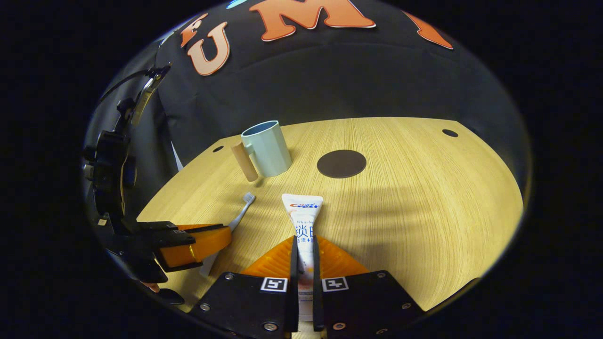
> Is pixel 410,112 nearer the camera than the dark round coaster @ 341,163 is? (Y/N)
N.
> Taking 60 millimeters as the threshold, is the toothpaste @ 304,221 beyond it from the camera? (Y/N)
Y.
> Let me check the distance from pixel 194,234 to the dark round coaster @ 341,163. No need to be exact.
Approx. 26 centimeters.
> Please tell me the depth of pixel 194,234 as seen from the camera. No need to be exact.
Approx. 12 centimeters.
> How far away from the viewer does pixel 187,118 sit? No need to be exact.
Approx. 58 centimeters.
